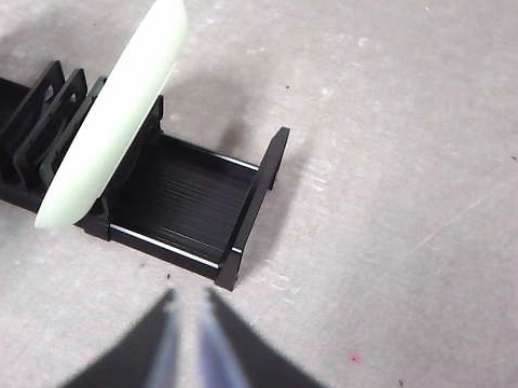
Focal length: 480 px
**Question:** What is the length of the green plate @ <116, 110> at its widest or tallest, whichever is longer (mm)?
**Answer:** 168 mm.

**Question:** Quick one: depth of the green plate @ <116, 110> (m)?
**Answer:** 0.270 m.

